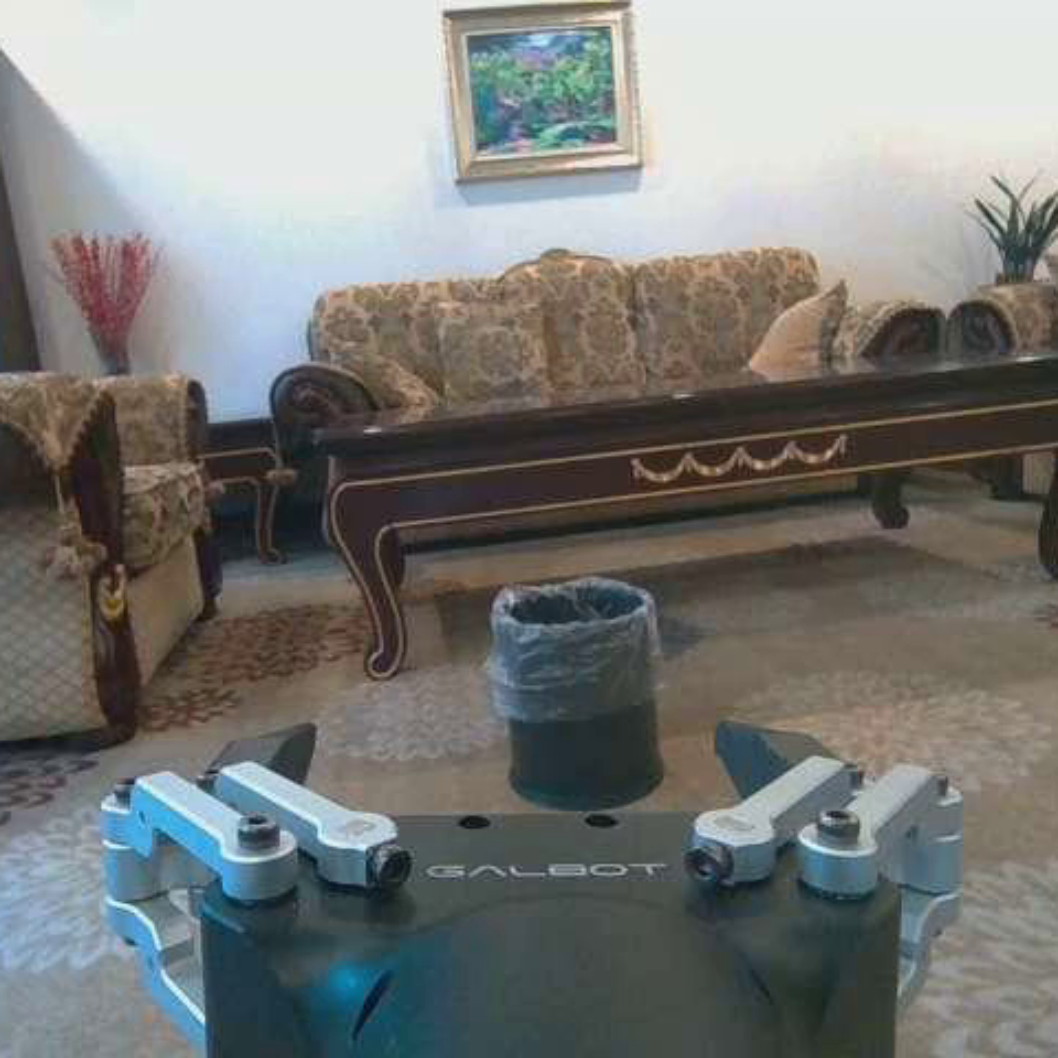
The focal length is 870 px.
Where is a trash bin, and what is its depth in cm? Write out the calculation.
Location: (574, 649)
Endpoints: (493, 697), (654, 691)
Size in pixels = sqrt((654 - 493)^2 + (697 - 691)^2) = 161 px
Actual size ≈ 21.9 cm
Depth = focal length * actual size / size in pixels = 870 * 21.9 / 161 = 118.3 cm
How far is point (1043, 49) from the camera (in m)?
3.735
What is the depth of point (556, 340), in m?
3.441
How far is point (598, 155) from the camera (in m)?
3.638
